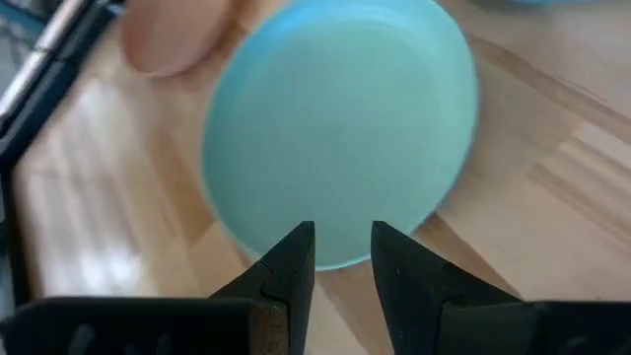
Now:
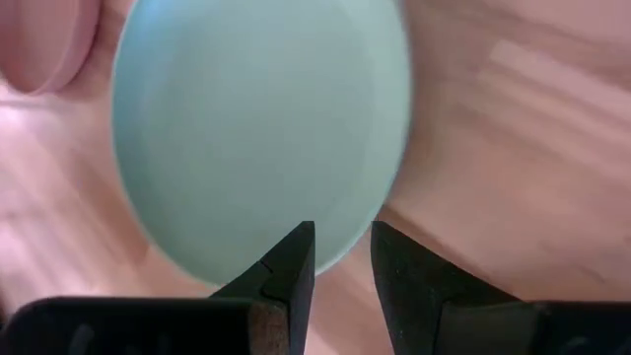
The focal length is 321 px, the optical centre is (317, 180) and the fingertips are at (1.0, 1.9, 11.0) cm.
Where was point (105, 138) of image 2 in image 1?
[197, 124]
